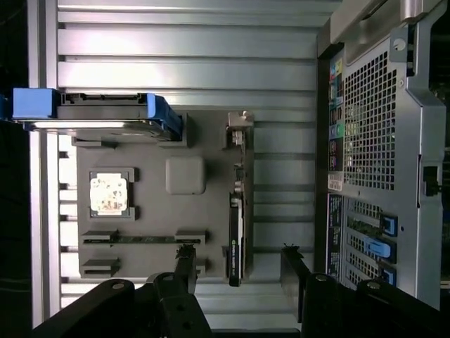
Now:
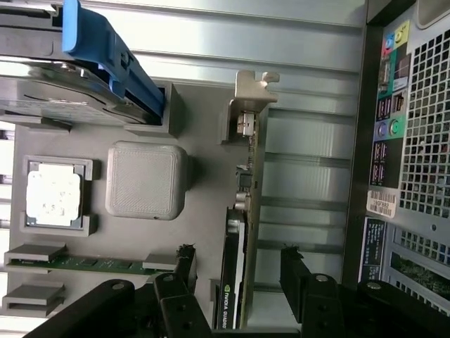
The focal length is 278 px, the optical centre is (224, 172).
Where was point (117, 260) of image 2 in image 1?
[155, 237]
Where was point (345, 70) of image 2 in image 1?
[306, 90]
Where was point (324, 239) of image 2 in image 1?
[301, 211]
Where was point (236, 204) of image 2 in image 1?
[235, 189]
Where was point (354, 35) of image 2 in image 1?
[310, 64]
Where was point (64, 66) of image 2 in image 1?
[143, 121]
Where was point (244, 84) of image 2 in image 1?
[233, 118]
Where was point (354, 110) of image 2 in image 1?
[315, 118]
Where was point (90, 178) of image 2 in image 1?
[133, 180]
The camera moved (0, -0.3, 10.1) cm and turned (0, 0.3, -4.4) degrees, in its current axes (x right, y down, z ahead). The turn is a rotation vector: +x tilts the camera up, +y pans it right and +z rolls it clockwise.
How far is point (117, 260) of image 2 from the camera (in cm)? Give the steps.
Match in image 1: (155, 237)
Lens distortion: small
Corrected for the turn = (155, 237) rotated by (0, -0.3, 4.4) degrees = (149, 232)
Disparity in x = 149 − 117 = 32 px
Pixels from centre = 149 − 224 = -75 px
Depth = (focal length × move right − pixels from centre × move ahead) ÷ disparity = (278 × 0 − (-75) × 10.1) ÷ 32 = (0 − (-757.5)) ÷ 32 = 757.5 ÷ 32 = 23.7 cm
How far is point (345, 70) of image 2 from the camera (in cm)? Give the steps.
Match in image 1: (306, 90)
Lens distortion: small
Corrected for the turn = (306, 90) rotated by (0, -0.3, 4.4) degrees = (310, 97)
Disparity in x = 310 − 345 = -35 px
Pixels from centre = 310 − 224 = 86 px
Depth = (focal length × move right − pixels from centre × move ahead) ÷ disparity = (278 × 0 − 86 × 10.1) ÷ (-35) = (0 − 868.6) ÷ (-35) = -868.6 ÷ (-35) = 24.8 cm
